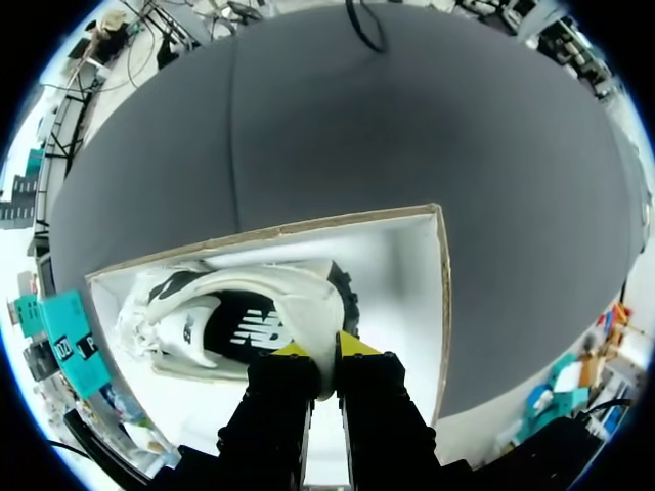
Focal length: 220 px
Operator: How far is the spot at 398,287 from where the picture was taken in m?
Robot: About 0.198m
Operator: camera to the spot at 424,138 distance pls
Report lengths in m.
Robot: About 0.190m
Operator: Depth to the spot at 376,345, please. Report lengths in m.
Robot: About 0.210m
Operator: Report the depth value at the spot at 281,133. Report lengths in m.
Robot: About 0.201m
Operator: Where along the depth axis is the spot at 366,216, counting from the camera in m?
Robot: About 0.107m
